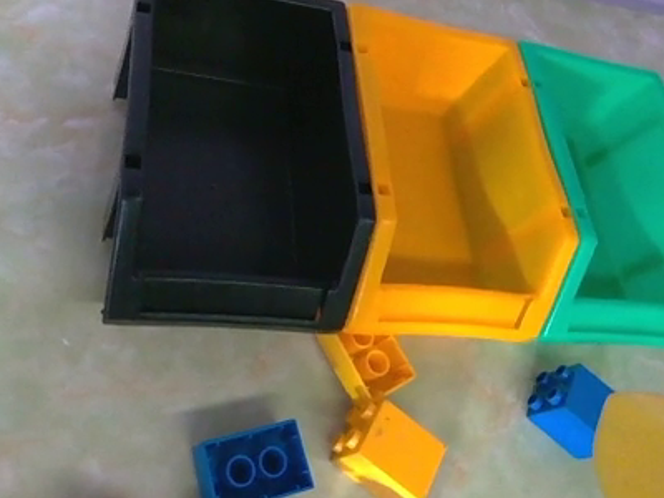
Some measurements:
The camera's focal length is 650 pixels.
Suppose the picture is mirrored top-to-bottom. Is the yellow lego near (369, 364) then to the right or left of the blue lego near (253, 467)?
right

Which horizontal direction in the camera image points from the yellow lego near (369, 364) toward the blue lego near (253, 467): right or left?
left

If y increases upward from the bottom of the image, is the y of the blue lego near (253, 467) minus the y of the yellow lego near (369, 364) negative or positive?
negative

